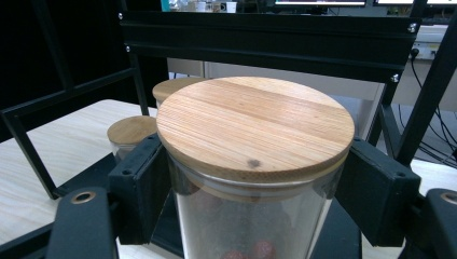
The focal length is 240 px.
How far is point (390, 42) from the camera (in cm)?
23.9
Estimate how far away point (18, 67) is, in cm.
95.7
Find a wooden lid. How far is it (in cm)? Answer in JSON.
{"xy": [252, 130], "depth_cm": 6.5}
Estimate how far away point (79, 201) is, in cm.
6.0
